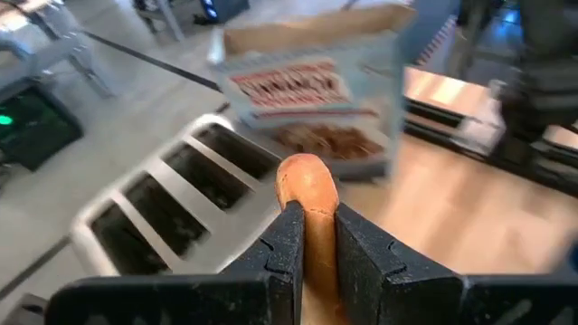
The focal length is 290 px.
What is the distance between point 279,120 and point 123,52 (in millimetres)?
3726

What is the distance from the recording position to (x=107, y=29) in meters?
3.98

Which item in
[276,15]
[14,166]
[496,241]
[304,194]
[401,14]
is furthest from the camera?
[276,15]

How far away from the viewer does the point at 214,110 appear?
2.24 m

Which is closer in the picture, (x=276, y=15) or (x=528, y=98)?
(x=528, y=98)

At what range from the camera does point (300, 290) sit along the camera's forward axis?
0.07 metres

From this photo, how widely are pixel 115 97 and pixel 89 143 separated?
0.60 m

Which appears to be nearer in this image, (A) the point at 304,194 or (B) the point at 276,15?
(A) the point at 304,194

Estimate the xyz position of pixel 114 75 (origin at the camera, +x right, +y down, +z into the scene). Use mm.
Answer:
(-1800, -895, 3017)

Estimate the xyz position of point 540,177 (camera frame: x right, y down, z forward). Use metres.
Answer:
(0.373, 0.023, 0.426)

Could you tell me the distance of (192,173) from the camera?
0.34 metres

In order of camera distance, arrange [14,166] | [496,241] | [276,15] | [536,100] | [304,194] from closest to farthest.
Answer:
[304,194], [536,100], [496,241], [14,166], [276,15]

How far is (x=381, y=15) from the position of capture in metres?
0.27

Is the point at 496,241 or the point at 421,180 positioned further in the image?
the point at 421,180

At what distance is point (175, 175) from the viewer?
0.34 metres

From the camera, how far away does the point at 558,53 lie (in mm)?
348

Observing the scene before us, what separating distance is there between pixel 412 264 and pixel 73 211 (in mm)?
2295

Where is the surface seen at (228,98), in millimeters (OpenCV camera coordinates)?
(-77, -82, 374)

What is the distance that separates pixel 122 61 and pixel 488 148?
3.65 metres

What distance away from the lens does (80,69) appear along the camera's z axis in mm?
2706

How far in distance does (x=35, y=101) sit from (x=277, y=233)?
2.80m

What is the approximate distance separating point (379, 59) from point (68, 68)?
12.014 ft

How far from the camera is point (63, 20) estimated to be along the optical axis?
2.34 meters
